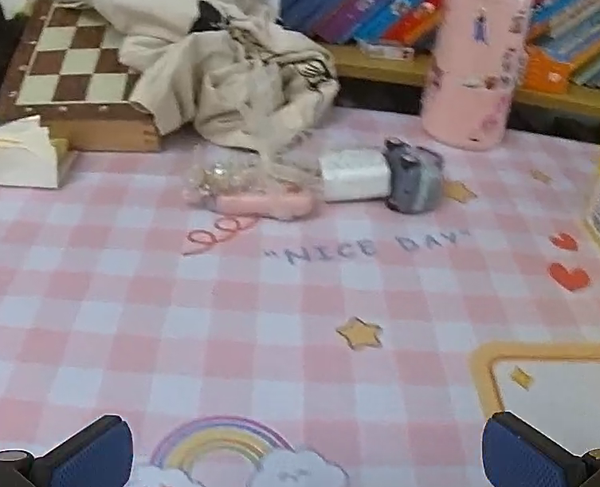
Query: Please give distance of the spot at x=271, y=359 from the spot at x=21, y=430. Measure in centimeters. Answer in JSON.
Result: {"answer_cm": 13.8}
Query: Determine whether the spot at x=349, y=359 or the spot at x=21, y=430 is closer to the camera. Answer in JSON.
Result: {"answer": "spot at x=21, y=430"}
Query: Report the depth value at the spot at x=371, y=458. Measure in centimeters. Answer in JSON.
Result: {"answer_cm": 27.1}
